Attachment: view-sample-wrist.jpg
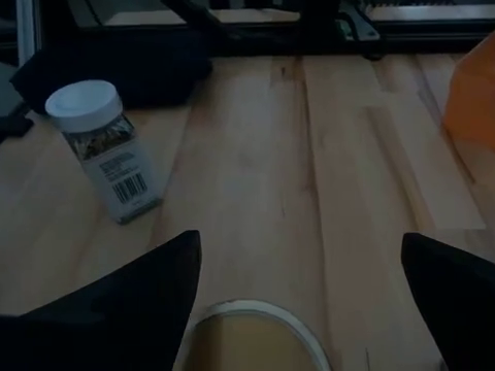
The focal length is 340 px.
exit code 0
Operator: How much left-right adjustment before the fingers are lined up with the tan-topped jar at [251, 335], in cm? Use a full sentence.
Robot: The arm's lateral step to align the jaws with the tan-topped jar at [251, 335] is 1.8 cm to the left.
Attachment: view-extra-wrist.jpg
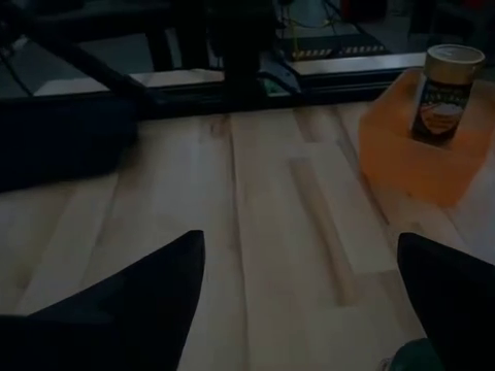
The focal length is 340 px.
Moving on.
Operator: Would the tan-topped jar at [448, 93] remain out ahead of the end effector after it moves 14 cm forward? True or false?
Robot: true
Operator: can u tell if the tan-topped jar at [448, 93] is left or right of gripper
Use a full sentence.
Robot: To grasp the tan-topped jar at [448, 93], the jaws have to slide right.
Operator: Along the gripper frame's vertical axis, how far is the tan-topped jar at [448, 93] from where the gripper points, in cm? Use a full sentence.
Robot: Measured in the wrist cam image, the tan-topped jar at [448, 93]'s vertical distance from the end effector's aim line is 2.4 cm up.
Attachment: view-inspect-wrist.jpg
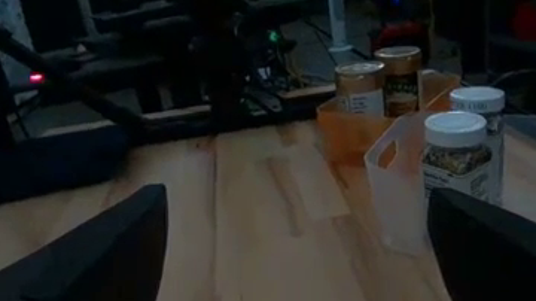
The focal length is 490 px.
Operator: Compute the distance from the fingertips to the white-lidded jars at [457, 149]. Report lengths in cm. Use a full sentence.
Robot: The separation between the fingertips and the white-lidded jars at [457, 149] measures 27.9 cm.
